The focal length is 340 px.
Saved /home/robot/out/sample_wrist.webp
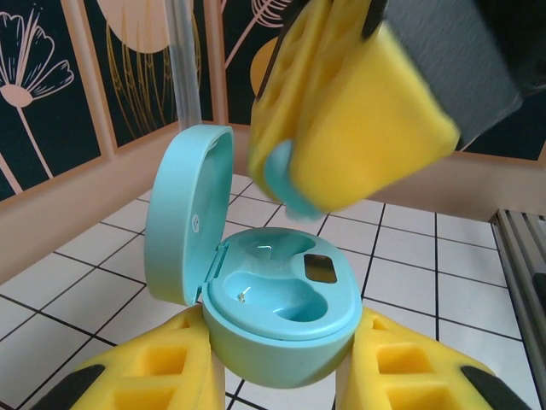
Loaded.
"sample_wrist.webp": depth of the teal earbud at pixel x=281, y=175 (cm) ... 8.5
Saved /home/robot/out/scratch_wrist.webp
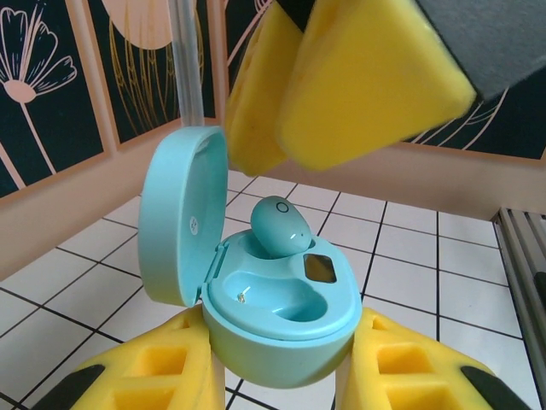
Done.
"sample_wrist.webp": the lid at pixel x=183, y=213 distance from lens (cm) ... 7.6
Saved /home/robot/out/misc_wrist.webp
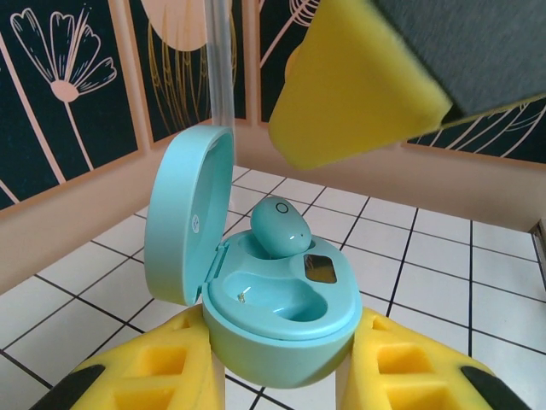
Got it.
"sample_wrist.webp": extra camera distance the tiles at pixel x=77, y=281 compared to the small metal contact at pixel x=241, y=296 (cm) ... 41.6
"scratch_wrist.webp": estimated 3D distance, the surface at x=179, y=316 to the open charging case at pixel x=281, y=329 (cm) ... 2.9
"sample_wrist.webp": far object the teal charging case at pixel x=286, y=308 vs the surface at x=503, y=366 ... surface at x=503, y=366
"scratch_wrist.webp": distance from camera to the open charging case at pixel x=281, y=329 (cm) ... 6.8
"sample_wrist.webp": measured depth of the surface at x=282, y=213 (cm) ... 67.5
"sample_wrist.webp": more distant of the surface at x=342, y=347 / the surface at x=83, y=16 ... surface at x=83, y=16
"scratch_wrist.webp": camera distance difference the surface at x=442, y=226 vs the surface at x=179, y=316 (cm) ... 55.1
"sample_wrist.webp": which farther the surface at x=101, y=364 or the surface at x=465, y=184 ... surface at x=465, y=184
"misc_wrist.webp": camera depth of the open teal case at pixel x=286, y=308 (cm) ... 8.5
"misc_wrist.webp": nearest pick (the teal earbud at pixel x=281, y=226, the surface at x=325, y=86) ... surface at x=325, y=86
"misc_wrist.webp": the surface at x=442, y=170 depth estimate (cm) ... 70.6
